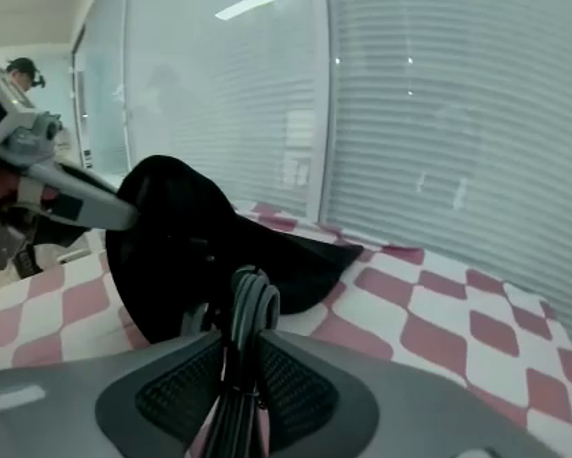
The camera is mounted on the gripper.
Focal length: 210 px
depth of the point at (397, 118) (centimetres) = 36.9
depth at the point at (98, 107) (centimetres) = 104.0
depth to the point at (117, 172) (centimetres) = 109.0
viewer distance to the point at (310, 93) (centimetres) = 43.1
the point at (257, 98) depth (from camera) (centimetres) = 49.5
